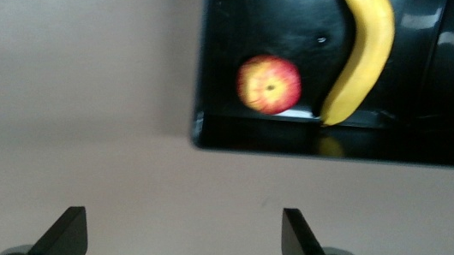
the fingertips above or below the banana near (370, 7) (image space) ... below
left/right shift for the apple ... 3.2 inches right
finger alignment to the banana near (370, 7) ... 8.0 inches right, 5.9 inches up
